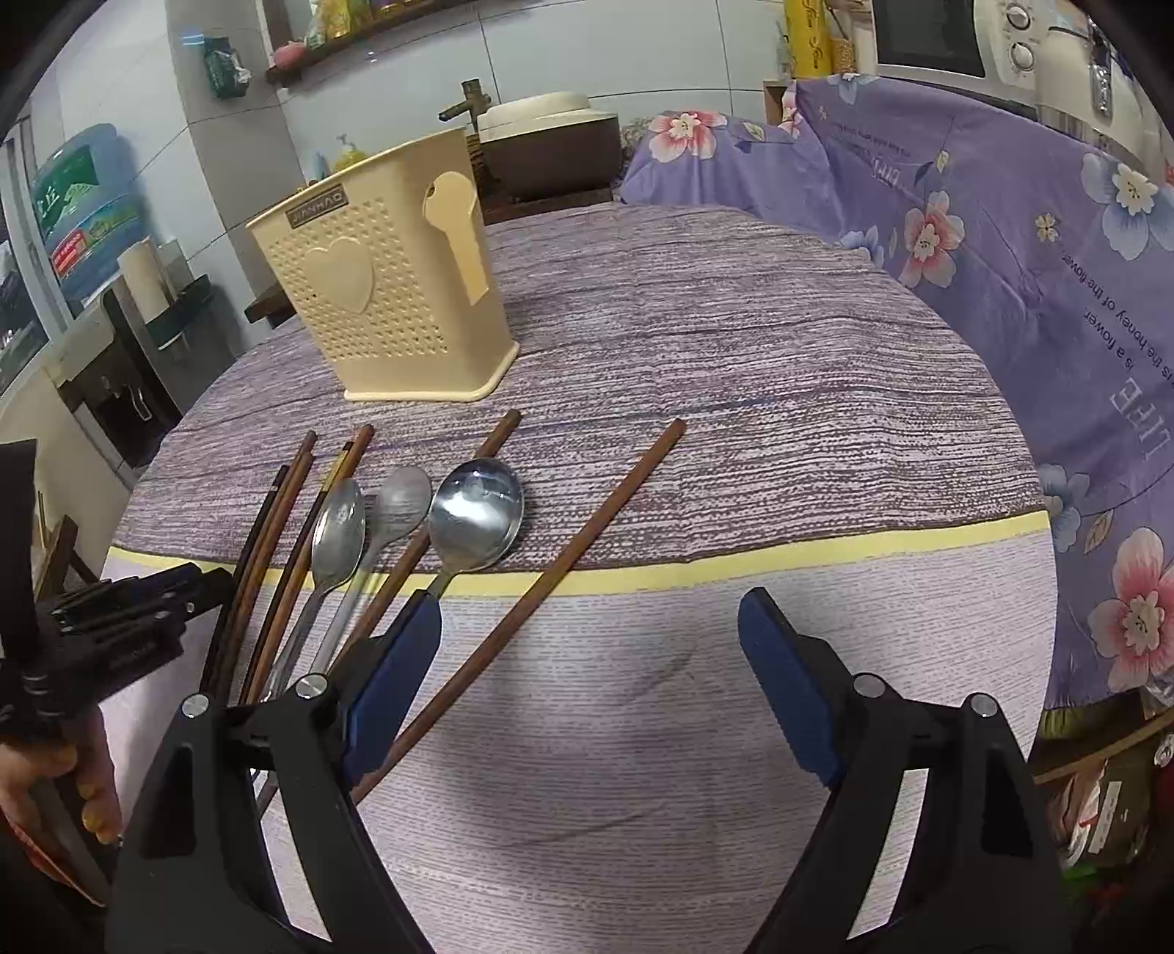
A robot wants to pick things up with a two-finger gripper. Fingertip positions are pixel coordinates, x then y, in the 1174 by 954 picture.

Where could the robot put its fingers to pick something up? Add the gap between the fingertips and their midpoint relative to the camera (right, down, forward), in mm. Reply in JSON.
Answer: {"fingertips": [[415, 563], [548, 482]], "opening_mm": 68, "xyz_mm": [-46, 21, 189]}

